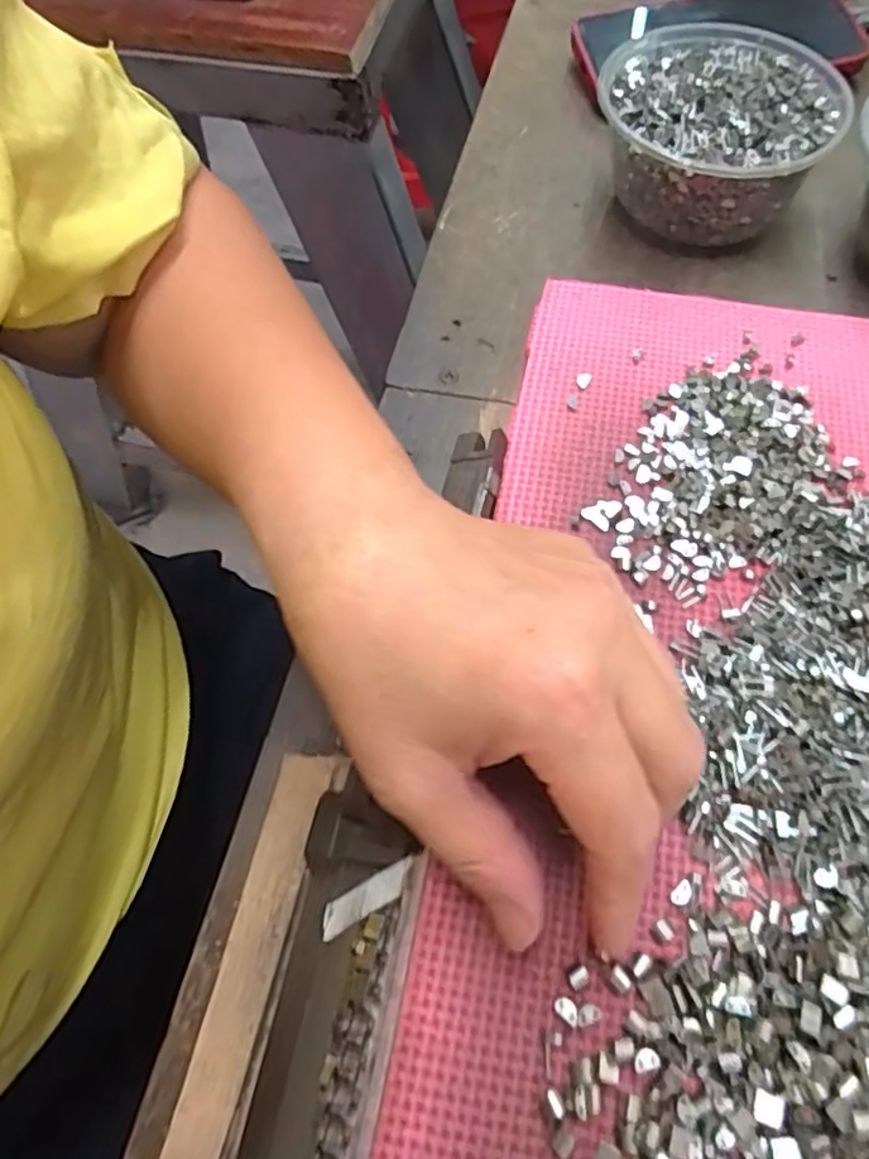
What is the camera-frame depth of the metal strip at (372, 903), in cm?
20.3
